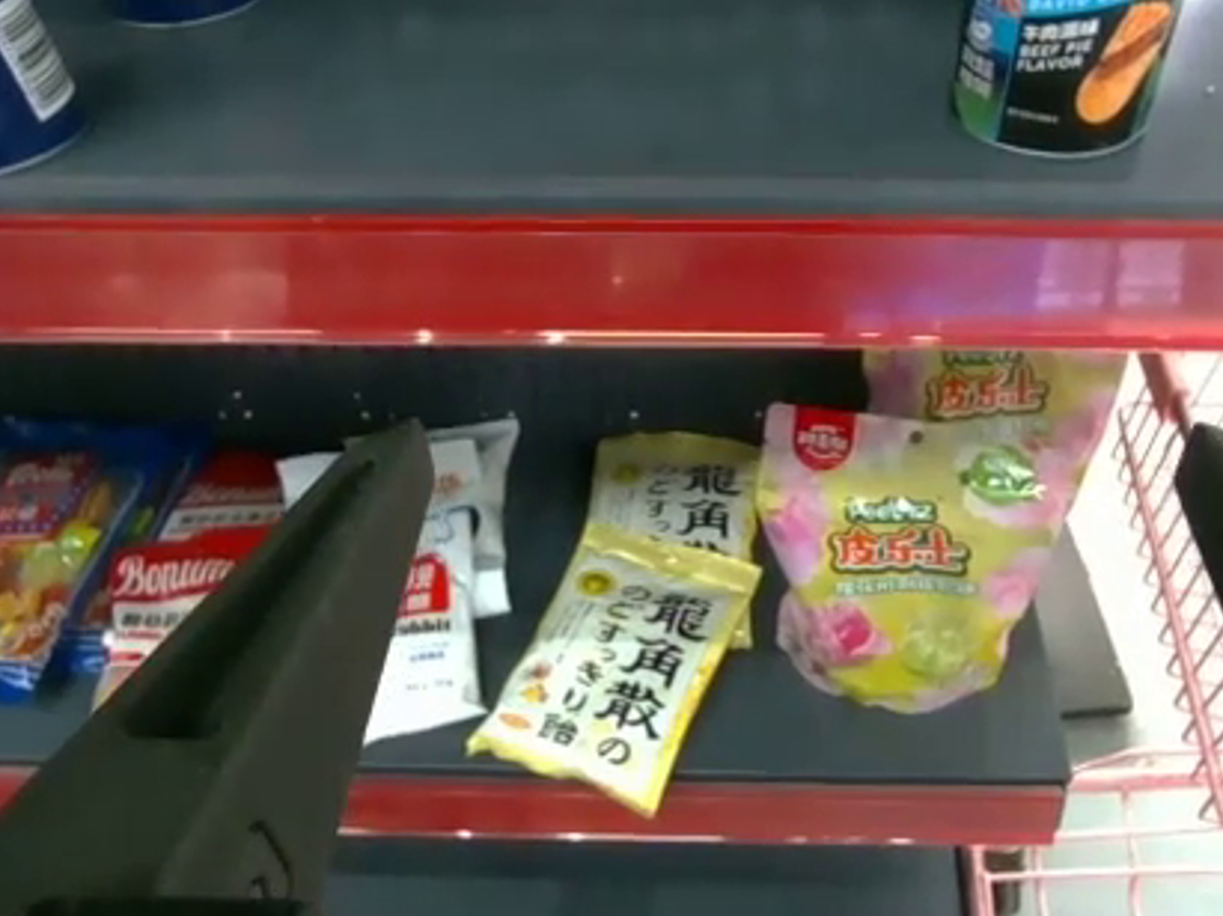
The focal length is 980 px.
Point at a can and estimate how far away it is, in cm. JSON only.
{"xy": [1075, 10], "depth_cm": 28.2}
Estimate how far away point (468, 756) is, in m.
0.629
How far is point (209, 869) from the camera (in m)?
0.069
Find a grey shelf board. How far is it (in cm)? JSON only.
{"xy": [522, 84], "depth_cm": 35.2}
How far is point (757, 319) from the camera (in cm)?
31.3
